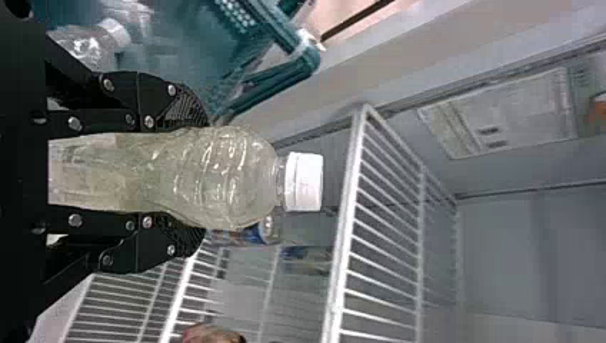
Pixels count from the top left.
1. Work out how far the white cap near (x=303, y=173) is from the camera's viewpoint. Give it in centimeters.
about 16.2 centimeters
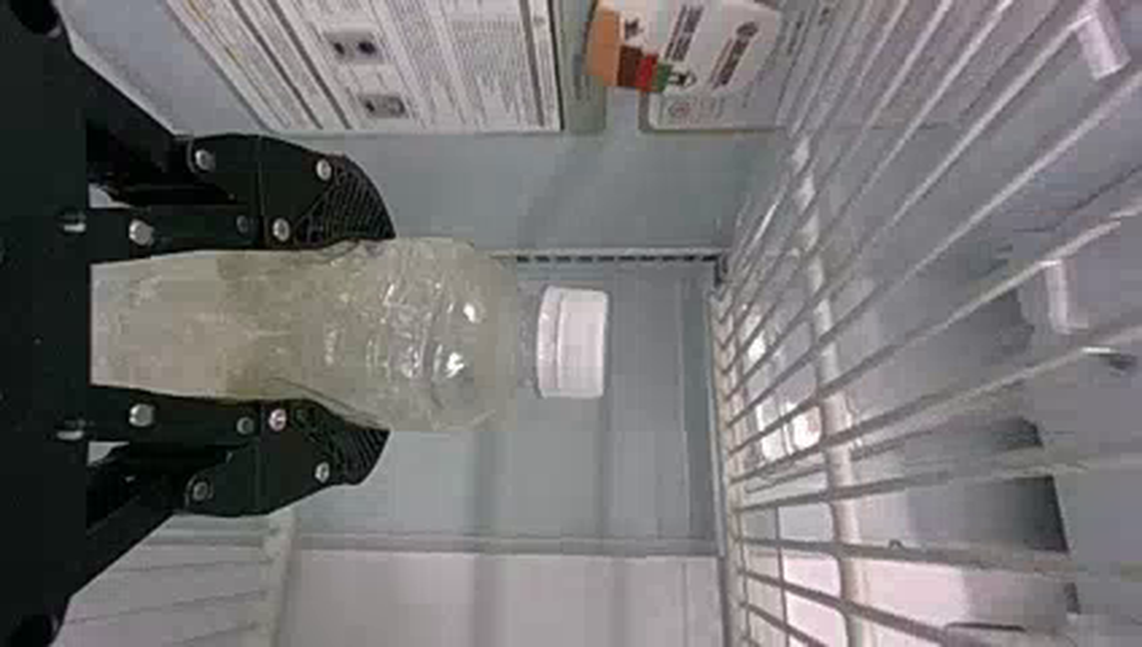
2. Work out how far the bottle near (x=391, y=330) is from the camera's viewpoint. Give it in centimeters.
about 14.3 centimeters
